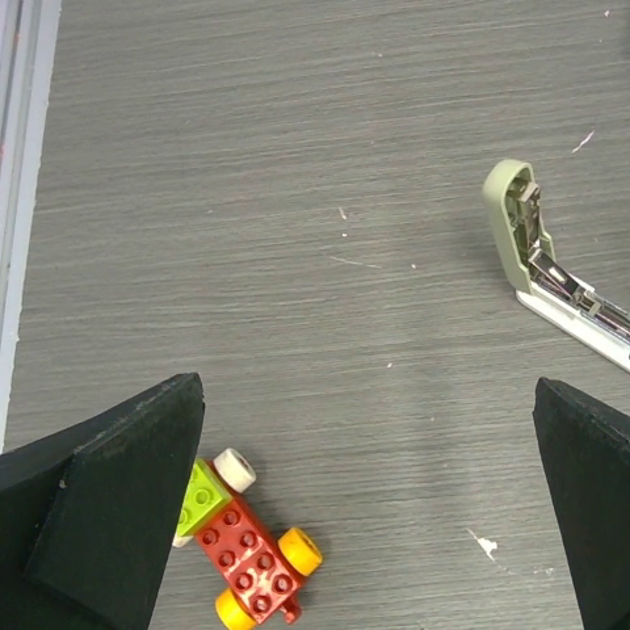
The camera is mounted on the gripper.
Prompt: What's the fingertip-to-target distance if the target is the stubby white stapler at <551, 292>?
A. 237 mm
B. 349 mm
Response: A. 237 mm

